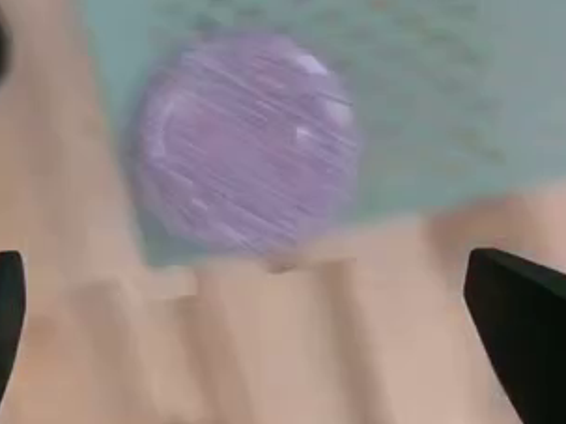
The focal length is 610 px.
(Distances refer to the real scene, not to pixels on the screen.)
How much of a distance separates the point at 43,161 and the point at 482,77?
24.3 centimetres

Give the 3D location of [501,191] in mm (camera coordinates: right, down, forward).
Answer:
(70, -7, 208)

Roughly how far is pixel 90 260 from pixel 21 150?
76mm

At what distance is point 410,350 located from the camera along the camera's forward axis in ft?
1.172

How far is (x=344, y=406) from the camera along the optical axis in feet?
1.186

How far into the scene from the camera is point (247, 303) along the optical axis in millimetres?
352

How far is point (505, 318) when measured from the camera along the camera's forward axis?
0.103m

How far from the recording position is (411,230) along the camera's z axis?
347 millimetres

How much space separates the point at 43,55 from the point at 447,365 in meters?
0.287

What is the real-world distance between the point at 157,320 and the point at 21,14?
0.193m

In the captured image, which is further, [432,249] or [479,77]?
[432,249]

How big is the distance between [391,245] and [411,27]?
169 mm

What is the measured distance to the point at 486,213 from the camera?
0.347m

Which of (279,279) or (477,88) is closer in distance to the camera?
(477,88)

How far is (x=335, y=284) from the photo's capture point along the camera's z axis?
0.351 meters

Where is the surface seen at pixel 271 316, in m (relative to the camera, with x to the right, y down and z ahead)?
(-0.008, 0.059, 0.353)

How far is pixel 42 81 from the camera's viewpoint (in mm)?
330

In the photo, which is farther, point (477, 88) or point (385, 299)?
point (385, 299)

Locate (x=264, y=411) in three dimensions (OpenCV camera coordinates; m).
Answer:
(-0.012, 0.116, 0.361)

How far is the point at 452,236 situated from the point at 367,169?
158 mm

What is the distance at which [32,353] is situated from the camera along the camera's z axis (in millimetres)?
354
